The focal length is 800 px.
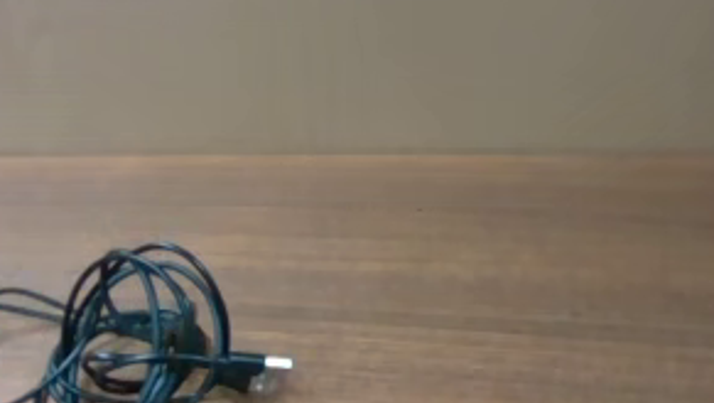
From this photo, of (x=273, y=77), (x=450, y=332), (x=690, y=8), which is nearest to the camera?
(x=450, y=332)

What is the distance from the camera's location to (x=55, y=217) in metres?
0.612

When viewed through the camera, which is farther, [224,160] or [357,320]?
[224,160]

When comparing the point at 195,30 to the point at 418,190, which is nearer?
the point at 418,190

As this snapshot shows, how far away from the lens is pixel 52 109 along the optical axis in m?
0.714

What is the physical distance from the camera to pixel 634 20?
55.2 centimetres

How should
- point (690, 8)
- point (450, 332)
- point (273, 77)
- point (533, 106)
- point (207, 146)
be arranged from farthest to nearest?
point (207, 146) > point (273, 77) > point (533, 106) > point (690, 8) > point (450, 332)

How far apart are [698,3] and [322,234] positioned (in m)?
0.303

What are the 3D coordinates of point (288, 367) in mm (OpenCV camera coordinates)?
(-33, 81, 393)

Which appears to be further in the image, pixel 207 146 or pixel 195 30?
pixel 207 146

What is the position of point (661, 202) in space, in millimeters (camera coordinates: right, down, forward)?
(202, 1, 520)

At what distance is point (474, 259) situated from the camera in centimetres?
48.8

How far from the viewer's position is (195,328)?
0.391 m

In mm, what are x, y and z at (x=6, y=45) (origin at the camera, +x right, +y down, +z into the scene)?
(-302, -135, 693)

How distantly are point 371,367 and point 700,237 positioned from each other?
0.729 ft

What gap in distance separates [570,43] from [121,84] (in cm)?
37.3

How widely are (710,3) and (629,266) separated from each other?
207mm

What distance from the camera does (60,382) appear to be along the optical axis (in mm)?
400

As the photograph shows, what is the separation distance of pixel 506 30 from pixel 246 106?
0.224 meters

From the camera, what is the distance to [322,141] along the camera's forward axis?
66.1 cm

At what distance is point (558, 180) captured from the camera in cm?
56.7

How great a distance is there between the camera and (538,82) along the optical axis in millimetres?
590

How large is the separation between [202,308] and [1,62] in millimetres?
367
